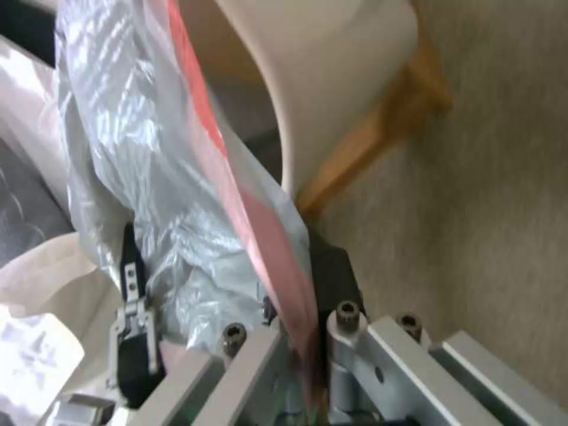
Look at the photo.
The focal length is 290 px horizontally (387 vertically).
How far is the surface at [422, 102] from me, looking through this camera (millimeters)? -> 496 mm
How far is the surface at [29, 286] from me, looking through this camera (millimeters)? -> 345 mm
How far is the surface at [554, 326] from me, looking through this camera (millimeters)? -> 359 mm
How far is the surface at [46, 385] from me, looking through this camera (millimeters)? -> 356 mm
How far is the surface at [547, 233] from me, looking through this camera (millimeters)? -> 374 mm
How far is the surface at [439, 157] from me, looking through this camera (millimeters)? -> 510 mm
